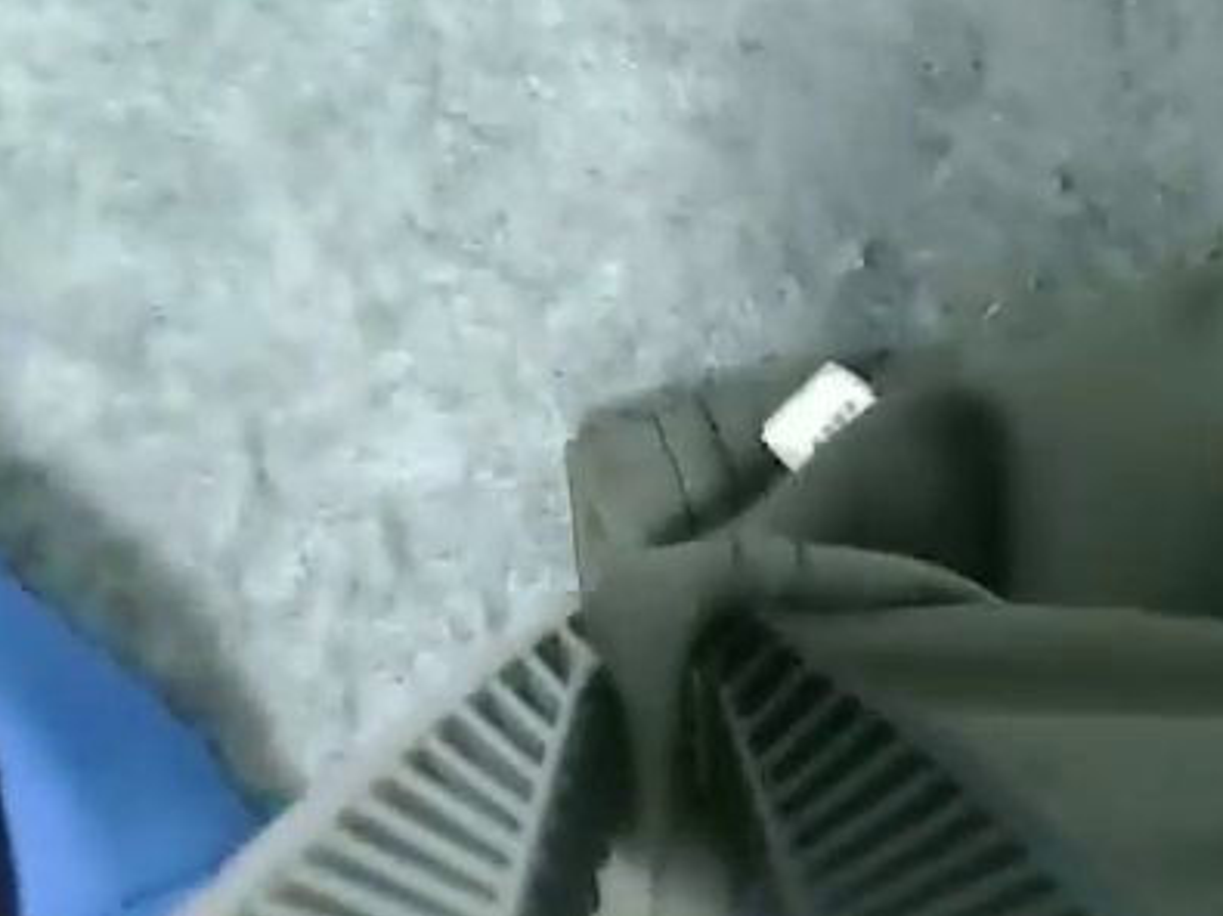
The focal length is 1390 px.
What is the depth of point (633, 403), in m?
0.199
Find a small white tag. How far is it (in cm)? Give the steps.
Position in the image: (815, 416)
Endpoints: (772, 453), (859, 374)
Apparent span = sqrt((859 - 772)^2 + (453 - 374)^2) = 118 px
Physical span: about 1.7 cm
Distance = focal length * physical span / apparent span = 1390 * 1.7 / 118 = 20.0 cm
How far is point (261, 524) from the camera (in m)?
0.200
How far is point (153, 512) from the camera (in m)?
0.200
